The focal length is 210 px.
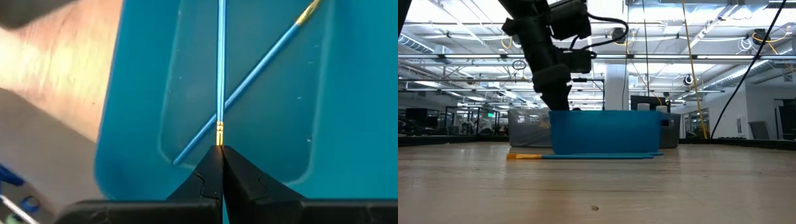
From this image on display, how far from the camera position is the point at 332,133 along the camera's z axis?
0.469 ft

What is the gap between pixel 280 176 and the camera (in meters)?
0.149

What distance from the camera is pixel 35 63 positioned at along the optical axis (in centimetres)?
17.9

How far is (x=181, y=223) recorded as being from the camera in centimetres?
3.5

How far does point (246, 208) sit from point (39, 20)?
218mm

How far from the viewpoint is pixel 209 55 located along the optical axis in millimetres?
160

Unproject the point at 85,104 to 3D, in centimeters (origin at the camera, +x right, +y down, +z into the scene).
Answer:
(-9.0, -0.6, 17.0)

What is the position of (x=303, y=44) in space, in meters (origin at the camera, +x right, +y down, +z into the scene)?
(0.075, -0.049, 0.153)

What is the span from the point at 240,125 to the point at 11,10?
19.3 centimetres

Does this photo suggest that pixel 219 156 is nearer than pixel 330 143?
Yes

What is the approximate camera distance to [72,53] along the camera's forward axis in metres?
0.175

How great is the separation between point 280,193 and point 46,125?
0.603 feet

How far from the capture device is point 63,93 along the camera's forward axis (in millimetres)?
174

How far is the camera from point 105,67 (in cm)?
17.1

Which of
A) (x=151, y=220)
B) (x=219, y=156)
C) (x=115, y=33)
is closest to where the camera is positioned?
(x=151, y=220)

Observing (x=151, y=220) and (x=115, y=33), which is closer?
(x=151, y=220)

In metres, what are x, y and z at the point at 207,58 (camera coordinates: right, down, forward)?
(0.006, -0.040, 0.160)

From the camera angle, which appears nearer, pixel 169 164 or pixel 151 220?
pixel 151 220

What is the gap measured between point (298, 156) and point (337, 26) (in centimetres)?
9.4

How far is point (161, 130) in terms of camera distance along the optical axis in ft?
0.527

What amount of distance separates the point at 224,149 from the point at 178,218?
6.7cm

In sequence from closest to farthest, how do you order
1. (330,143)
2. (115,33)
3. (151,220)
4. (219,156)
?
(151,220), (219,156), (330,143), (115,33)
